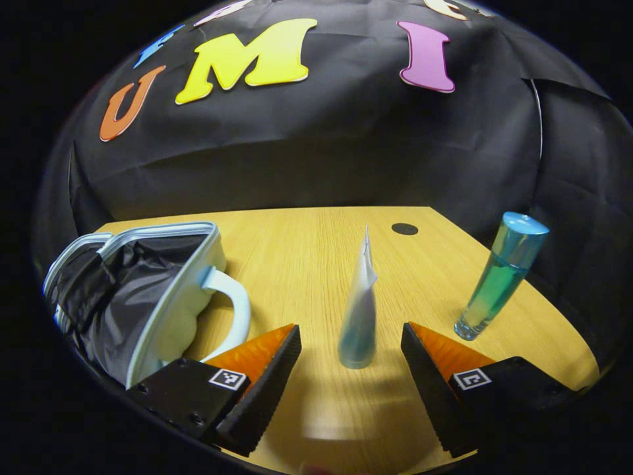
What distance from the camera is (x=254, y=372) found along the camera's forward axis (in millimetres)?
81

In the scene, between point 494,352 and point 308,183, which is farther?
point 308,183

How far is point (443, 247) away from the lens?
315 mm

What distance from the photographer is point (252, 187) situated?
17.95 inches

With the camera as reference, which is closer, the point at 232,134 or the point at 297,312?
the point at 297,312

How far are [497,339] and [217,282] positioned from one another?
0.31 m

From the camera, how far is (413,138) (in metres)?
0.39

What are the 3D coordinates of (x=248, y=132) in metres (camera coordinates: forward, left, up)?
(0.387, 0.158, 0.253)

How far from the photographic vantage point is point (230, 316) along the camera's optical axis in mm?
206

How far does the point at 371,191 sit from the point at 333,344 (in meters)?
0.40

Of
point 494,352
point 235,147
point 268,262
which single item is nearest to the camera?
point 494,352

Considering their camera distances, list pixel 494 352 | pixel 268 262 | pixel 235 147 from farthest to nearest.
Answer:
pixel 235 147
pixel 268 262
pixel 494 352

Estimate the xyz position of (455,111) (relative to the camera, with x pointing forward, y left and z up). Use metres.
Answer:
(0.343, -0.325, 0.369)

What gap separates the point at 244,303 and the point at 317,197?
1.176 ft

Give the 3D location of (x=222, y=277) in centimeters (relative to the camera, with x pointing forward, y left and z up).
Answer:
(20.7, 10.3, -4.7)

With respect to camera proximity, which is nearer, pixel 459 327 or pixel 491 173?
pixel 459 327

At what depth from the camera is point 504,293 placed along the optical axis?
0.350 ft

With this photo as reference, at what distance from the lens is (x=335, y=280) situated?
0.854 feet

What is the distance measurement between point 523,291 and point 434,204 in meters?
0.35

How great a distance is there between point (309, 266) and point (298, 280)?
0.04 meters

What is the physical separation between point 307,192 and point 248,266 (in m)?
0.25

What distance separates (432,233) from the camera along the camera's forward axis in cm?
35.9

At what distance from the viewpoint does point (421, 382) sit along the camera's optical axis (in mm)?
77
